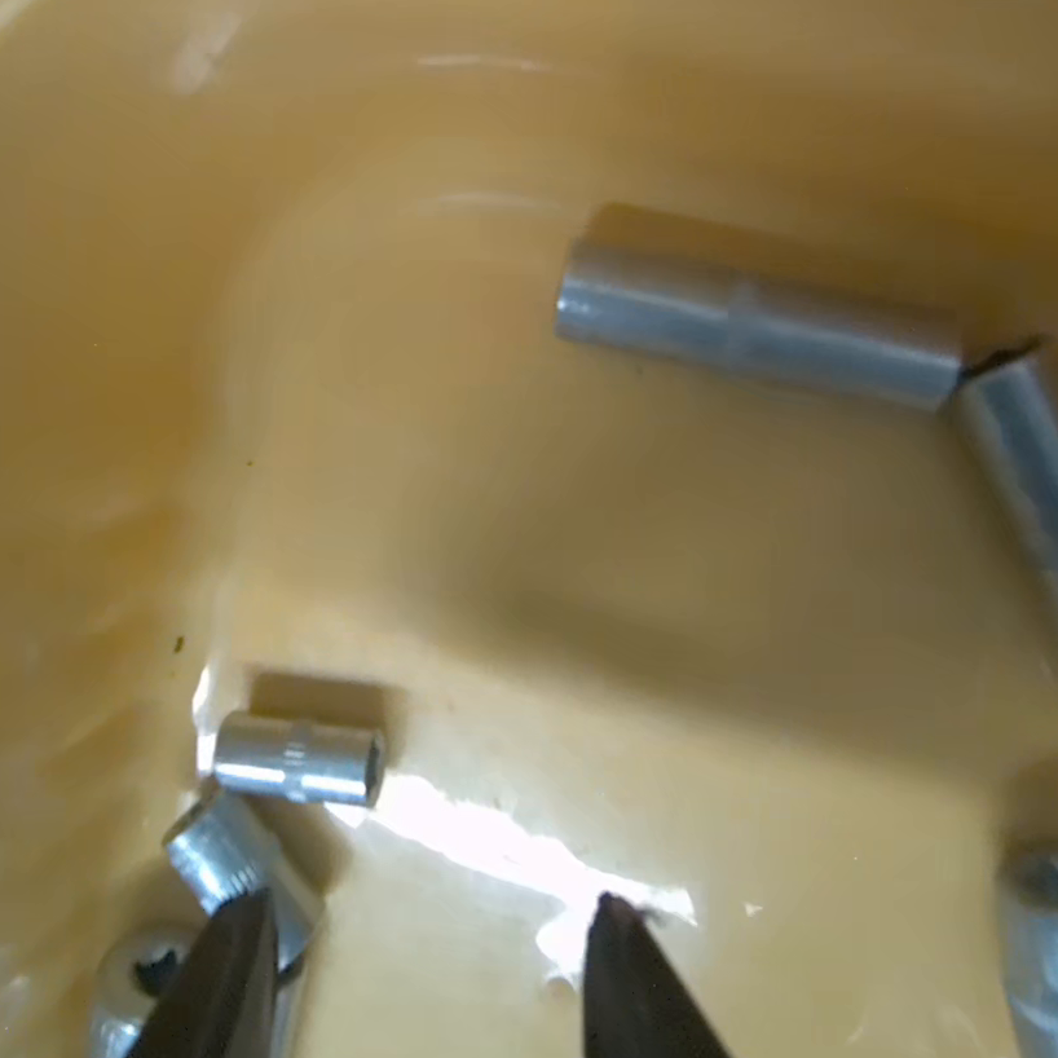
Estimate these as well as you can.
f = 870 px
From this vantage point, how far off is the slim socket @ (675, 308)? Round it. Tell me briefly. The camera is separated from the slim socket @ (675, 308) by 0.10 m.
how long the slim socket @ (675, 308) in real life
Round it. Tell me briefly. End to end, the slim socket @ (675, 308) spans about 0.05 m.
